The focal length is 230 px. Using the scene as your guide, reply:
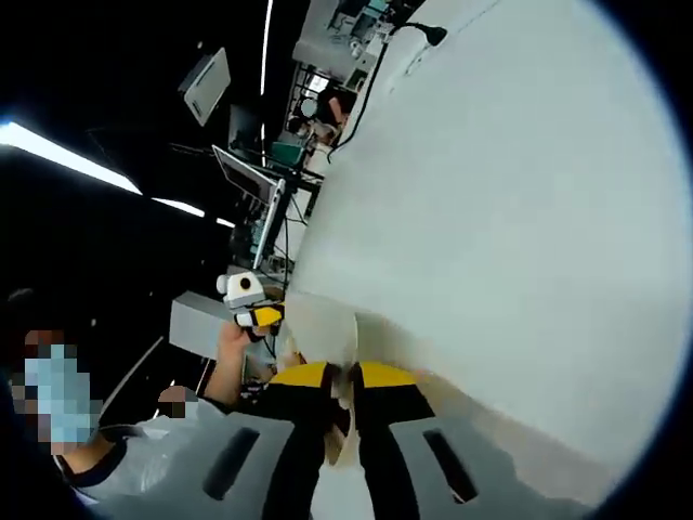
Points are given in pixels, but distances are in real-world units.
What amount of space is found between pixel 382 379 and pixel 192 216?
4954 millimetres

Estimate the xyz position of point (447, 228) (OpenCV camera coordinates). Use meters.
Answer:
(0.061, -0.018, 0.123)

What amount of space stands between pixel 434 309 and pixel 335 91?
258.2cm

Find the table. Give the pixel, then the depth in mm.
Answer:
(520, 217), 76 mm

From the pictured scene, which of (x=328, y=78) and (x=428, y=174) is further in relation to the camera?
(x=328, y=78)

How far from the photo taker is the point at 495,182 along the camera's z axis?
0.093 metres

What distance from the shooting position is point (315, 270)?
1.281 ft

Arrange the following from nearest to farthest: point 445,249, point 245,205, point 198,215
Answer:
point 445,249
point 198,215
point 245,205

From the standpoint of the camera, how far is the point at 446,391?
0.277 ft

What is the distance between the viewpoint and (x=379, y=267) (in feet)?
0.610

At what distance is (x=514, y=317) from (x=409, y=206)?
0.397ft

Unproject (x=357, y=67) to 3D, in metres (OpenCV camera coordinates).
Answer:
(0.199, -2.698, 2.371)

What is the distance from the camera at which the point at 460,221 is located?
113 millimetres

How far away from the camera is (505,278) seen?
7.8 centimetres

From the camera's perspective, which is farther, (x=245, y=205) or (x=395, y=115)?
(x=245, y=205)

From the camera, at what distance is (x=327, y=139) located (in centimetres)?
220.1

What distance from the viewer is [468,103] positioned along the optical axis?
0.123 m

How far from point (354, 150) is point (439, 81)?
0.878ft
